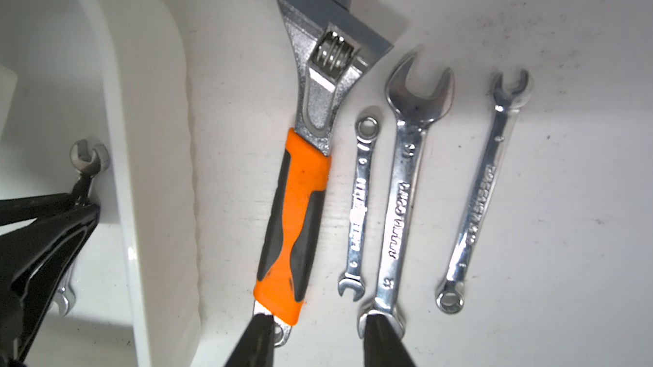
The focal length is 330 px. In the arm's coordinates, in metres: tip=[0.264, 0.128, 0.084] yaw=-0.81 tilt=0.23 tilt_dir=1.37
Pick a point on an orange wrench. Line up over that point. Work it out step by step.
Orange wrench: at (298, 210)
Going straight down, the gripper lands at: (333, 207)
Offset right in the image ≈ -0.016 m
Offset up in the image ≈ 0.005 m
Image right, in the arm's axes = (cos(yaw), sin(yaw)) = (cos(-0.81), sin(-0.81)) = (0.689, -0.724)
Image up, in the arm's axes = (-sin(yaw), cos(yaw)) = (0.724, 0.689)
Move = offset right × image right + offset up × image up = -0.016 × (0.689, -0.724) + 0.005 × (0.724, 0.689) = (-0.007, 0.015) m
Target = tip + move = (0.264, 0.128) + (-0.007, 0.015) = (0.257, 0.143) m
Distance to move = √((-0.007)² + 0.015²) = 0.017 m
Lined up before moving (within 0.02 m)? 0.017 < 0.02, so yes
